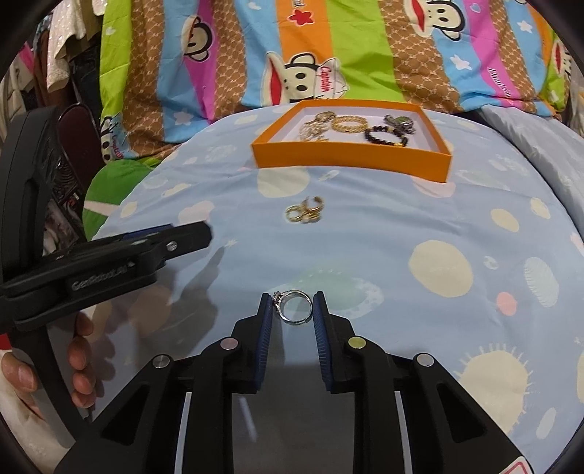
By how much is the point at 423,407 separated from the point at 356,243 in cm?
12.0

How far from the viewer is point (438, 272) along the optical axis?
12.7 centimetres

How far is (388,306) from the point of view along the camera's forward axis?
12.1 centimetres

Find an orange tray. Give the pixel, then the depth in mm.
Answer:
(350,160), 204 mm

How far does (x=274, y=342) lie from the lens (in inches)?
4.78

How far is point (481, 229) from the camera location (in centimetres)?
14.0

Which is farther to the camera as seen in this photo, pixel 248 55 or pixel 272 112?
pixel 248 55

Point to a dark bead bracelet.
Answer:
(385, 138)

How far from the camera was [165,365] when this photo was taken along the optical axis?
6.1 cm

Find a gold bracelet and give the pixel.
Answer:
(349, 125)

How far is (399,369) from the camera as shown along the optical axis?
68mm

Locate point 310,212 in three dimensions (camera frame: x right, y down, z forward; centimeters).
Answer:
(1.5, -2.8, 18.7)

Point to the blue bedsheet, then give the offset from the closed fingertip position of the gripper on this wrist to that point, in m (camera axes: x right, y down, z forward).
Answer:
[438, 226], offset (0.112, -0.051, 0.022)

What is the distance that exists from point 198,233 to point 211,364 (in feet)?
0.316

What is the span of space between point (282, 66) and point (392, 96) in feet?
0.904

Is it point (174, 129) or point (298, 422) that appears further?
point (174, 129)

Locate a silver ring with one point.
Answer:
(295, 307)

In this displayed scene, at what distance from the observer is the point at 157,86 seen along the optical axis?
0.426 metres

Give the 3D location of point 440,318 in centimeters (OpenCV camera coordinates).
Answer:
(8.6, 4.3, 10.8)

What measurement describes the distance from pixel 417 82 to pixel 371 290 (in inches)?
20.63

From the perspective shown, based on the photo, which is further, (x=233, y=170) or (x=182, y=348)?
(x=233, y=170)

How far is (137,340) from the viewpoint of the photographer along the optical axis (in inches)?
5.22
